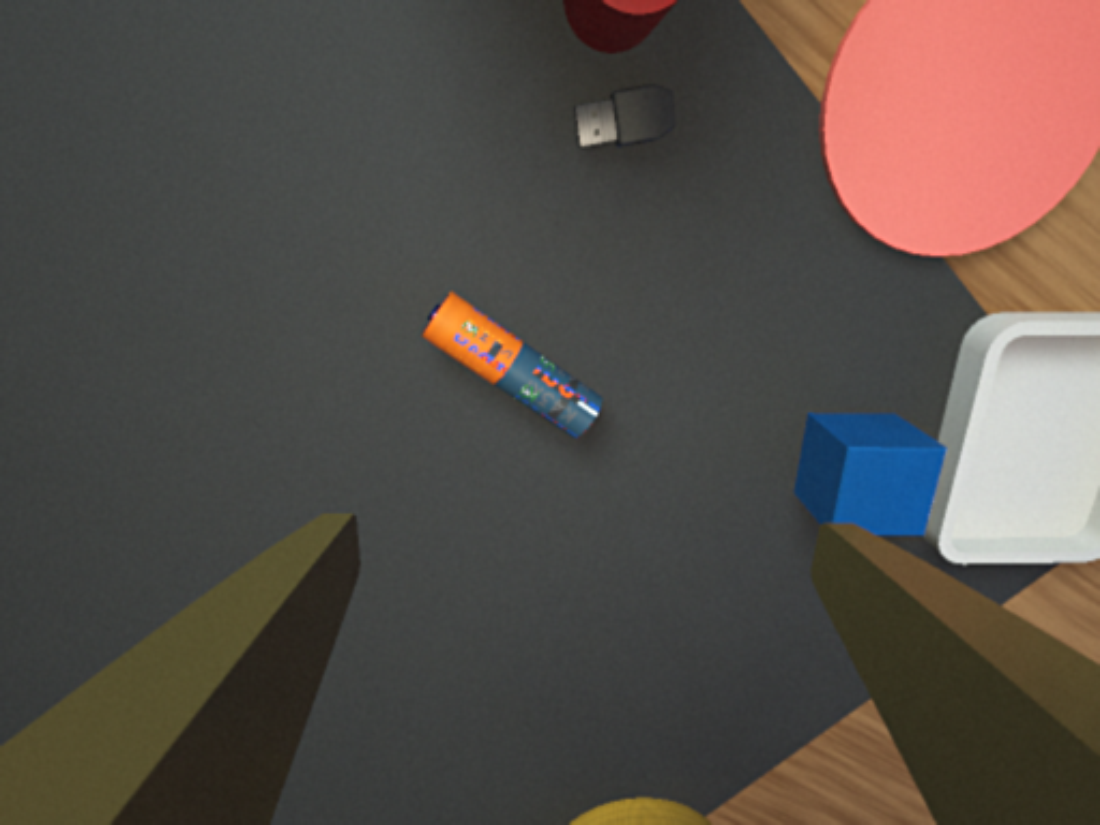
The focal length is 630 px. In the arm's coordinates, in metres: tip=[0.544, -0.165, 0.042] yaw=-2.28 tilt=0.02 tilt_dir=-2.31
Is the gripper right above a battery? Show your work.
Battery: at (512, 366)
Going straight down, the gripper lands at: (557, 354)
Offset right in the picture ≈ -0.016 m
Offset up in the picture ≈ 0.001 m
Picture right, in the arm's axes = (cos(yaw), sin(yaw)) = (cos(-2.28), sin(-2.28)) = (-0.651, -0.759)
Picture up, in the arm's axes = (-sin(yaw), cos(yaw)) = (0.759, -0.651)
Move = offset right * picture right + offset up * picture up = -0.016 * (-0.651, -0.759) + 0.001 * (0.759, -0.651) = (0.011, 0.011) m
New position = tip + move = (0.544, -0.165) + (0.011, 0.011) = (0.555, -0.154) m
Distance to move = sqrt(0.011^2 + 0.011^2) = 0.016 m
Lined up (within 0.02 m)? 0.016 < 0.02, so yes
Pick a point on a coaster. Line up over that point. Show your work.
Coaster: at (961, 117)
Going straight down, the gripper lands at: (557, 354)
Offset right in the picture ≈ 0.127 m
Offset up in the picture ≈ 0.081 m
Picture right, in the arm's axes = (cos(yaw), sin(yaw)) = (cos(-2.28), sin(-2.28)) = (-0.651, -0.759)
Picture up, in the arm's axes = (-sin(yaw), cos(yaw)) = (0.759, -0.651)
Move = offset right * picture right + offset up * picture up = 0.127 * (-0.651, -0.759) + 0.081 * (0.759, -0.651) = (-0.021, -0.149) m
New position = tip + move = (0.544, -0.165) + (-0.021, -0.149) = (0.523, -0.314) m
Distance to move = sqrt((-0.021)^2 + (-0.149)^2) = 0.150 m
Lined up before the move (within 0.02 m)? 0.150 >= 0.02, so no
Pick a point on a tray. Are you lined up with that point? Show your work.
Tray: at (1021, 443)
Going straight down, the gripper lands at: (557, 354)
Offset right in the picture ≈ 0.181 m
Offset up in the picture ≈ -0.032 m
Picture right, in the arm's axes = (cos(yaw), sin(yaw)) = (cos(-2.28), sin(-2.28)) = (-0.651, -0.759)
Picture up, in the arm's axes = (-sin(yaw), cos(yaw)) = (0.759, -0.651)
Move = offset right * picture right + offset up * picture up = 0.181 * (-0.651, -0.759) + (-0.032) * (0.759, -0.651) = (-0.142, -0.117) m
New position = tip + move = (0.544, -0.165) + (-0.142, -0.117) = (0.402, -0.282) m
Distance to move = sqrt((-0.142)^2 + (-0.117)^2) = 0.184 m
Lined up (within 0.02 m)? 0.184 >= 0.02, so no
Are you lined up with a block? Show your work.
Block: at (869, 471)
Going straight down, the gripper lands at: (557, 354)
Offset right in the picture ≈ 0.104 m
Offset up in the picture ≈ -0.029 m
Picture right, in the arm's axes = (cos(yaw), sin(yaw)) = (cos(-2.28), sin(-2.28)) = (-0.651, -0.759)
Picture up, in the arm's axes = (-sin(yaw), cos(yaw)) = (0.759, -0.651)
Move = offset right * picture right + offset up * picture up = 0.104 * (-0.651, -0.759) + (-0.029) * (0.759, -0.651) = (-0.090, -0.060) m
New position = tip + move = (0.544, -0.165) + (-0.090, -0.060) = (0.454, -0.225) m
Distance to move = sqrt((-0.090)^2 + (-0.060)^2) = 0.108 m
Lined up (within 0.02 m)? 0.108 >= 0.02, so no
